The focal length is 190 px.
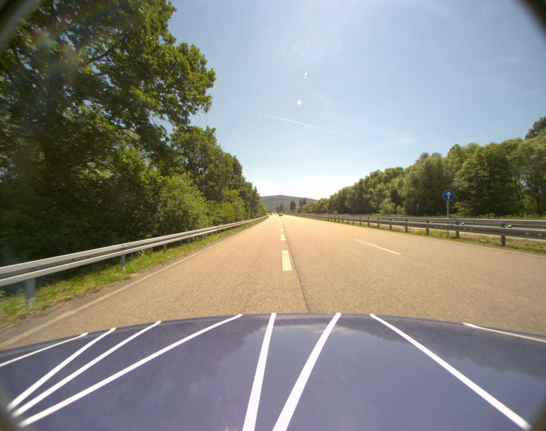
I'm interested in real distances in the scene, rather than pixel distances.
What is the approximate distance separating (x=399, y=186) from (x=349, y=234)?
161 ft

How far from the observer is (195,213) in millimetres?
10962

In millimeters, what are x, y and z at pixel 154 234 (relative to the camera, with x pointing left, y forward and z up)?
(6073, 9730, -877)

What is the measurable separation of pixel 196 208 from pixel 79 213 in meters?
5.20

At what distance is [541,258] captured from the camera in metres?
5.96

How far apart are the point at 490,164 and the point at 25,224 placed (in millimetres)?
46443

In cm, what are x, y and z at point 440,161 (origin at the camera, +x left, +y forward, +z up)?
(-3220, 3719, 1079)

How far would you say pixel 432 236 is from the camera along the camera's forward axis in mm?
11888

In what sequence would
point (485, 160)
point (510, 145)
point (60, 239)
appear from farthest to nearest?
point (510, 145) > point (485, 160) > point (60, 239)

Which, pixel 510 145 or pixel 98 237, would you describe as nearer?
pixel 98 237

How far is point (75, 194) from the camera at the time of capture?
667 cm

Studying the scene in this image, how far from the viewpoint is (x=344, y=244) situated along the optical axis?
9.49m

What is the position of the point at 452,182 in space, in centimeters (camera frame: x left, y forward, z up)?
(-3560, 3813, 707)

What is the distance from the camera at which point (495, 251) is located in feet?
23.2

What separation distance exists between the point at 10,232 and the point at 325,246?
33.4 ft

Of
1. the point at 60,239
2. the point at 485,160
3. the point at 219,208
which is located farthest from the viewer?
the point at 485,160

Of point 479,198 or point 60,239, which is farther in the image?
point 479,198

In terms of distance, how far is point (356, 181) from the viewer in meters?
63.6

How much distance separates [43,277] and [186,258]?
13.2 feet

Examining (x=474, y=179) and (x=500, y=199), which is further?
(x=474, y=179)

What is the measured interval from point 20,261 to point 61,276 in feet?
12.2

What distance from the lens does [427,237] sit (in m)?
11.0

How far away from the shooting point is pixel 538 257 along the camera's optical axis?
19.6 feet
